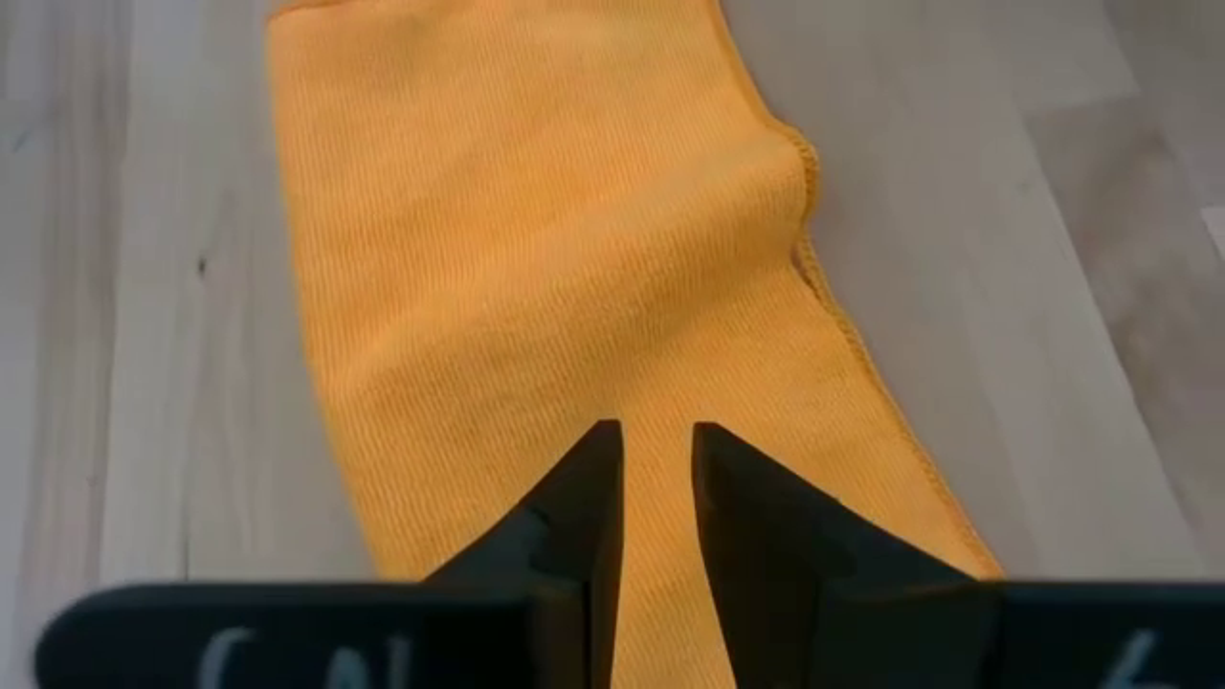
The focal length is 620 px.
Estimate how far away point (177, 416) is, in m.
0.203
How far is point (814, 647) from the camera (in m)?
0.058
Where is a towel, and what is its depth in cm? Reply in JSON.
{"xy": [536, 228], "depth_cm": 20.6}
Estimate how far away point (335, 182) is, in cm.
21.5
